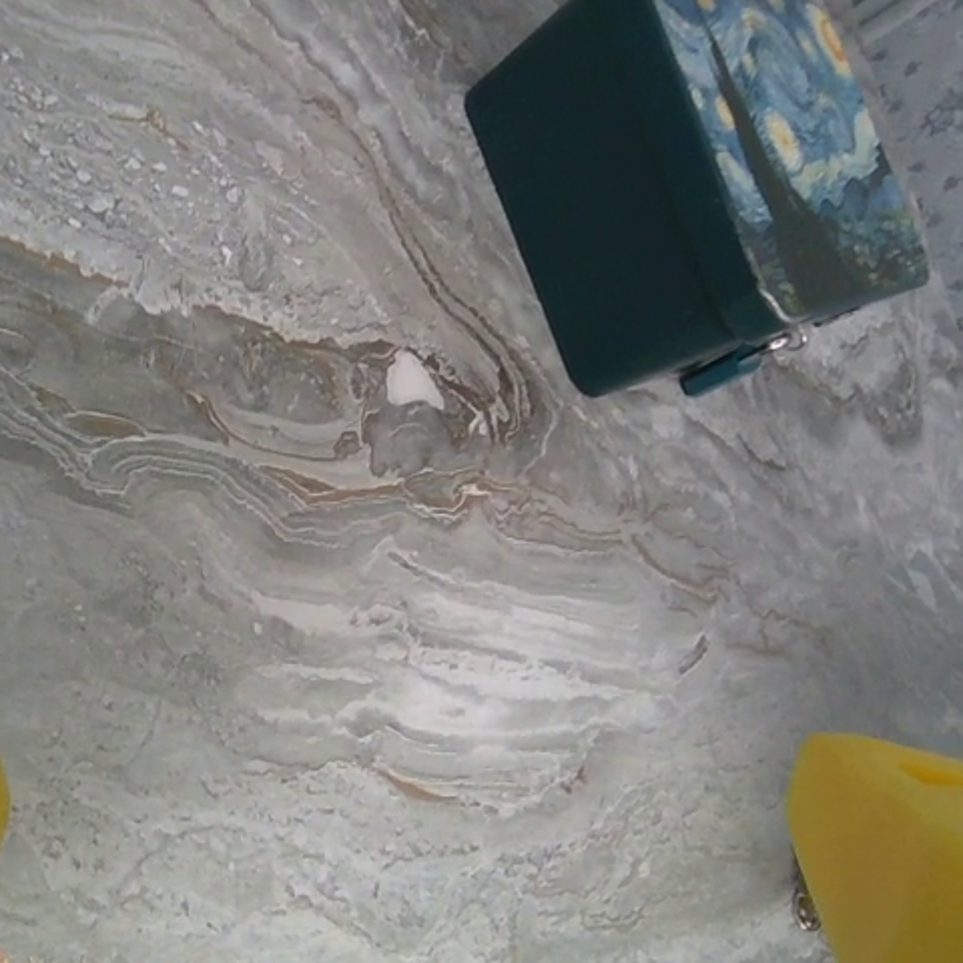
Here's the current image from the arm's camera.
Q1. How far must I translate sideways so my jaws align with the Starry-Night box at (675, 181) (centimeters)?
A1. Estimate: 8.4 centimetres right.

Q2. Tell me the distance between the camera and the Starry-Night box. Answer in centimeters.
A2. Somewhere near 23.5 centimetres.

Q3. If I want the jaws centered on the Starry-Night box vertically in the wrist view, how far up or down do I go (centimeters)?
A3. 5.2 centimetres up in the wrist view.

